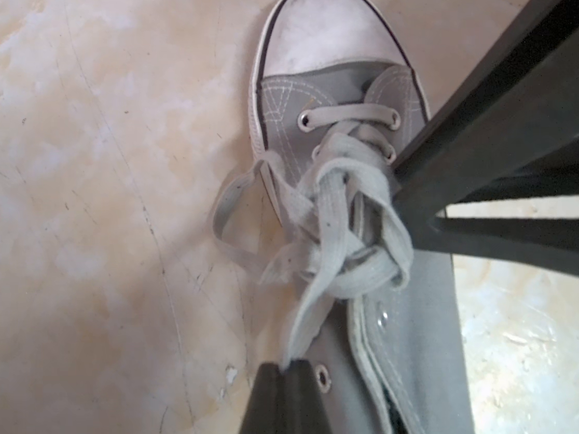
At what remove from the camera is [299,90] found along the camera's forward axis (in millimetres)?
153

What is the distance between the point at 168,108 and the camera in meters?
0.192

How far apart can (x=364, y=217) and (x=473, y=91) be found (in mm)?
45

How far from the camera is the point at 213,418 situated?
16.6 centimetres

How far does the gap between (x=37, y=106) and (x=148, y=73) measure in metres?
0.065

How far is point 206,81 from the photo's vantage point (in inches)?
7.69

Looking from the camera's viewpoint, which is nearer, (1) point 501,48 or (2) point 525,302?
(1) point 501,48

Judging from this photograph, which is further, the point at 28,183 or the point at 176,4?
the point at 176,4

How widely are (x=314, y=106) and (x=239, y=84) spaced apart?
64mm

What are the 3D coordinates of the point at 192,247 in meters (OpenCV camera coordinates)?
(-0.050, 0.014, 0.179)

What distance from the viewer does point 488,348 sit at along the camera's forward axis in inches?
6.82

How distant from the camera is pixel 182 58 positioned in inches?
7.79

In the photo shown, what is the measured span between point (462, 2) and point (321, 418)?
230 mm

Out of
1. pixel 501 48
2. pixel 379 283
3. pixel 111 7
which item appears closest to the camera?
pixel 501 48

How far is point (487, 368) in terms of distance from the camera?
6.75 inches

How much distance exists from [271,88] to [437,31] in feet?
0.386

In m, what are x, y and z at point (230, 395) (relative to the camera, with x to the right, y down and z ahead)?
(-0.028, 0.076, 0.168)

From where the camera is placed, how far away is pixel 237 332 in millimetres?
173

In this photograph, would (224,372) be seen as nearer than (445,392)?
No

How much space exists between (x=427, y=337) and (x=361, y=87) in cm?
9.8

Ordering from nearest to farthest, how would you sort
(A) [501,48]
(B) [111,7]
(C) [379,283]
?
(A) [501,48] < (C) [379,283] < (B) [111,7]

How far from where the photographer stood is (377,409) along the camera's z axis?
0.391 feet

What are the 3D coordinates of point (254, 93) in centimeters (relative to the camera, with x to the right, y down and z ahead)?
(-1.6, -5.6, 16.2)
